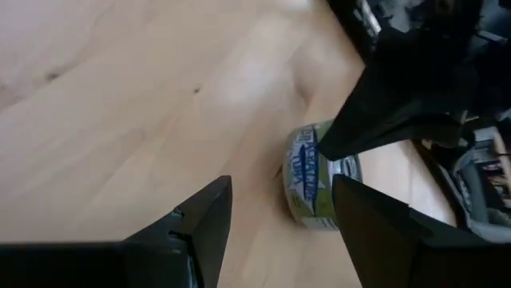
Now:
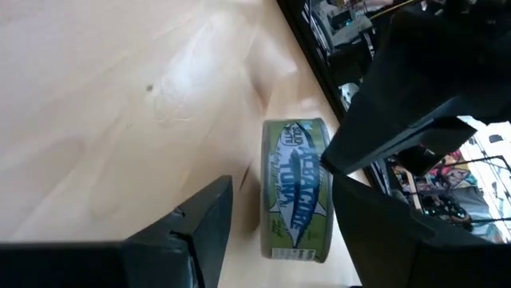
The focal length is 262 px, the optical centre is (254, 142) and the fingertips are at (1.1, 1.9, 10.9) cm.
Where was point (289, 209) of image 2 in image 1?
[301, 187]
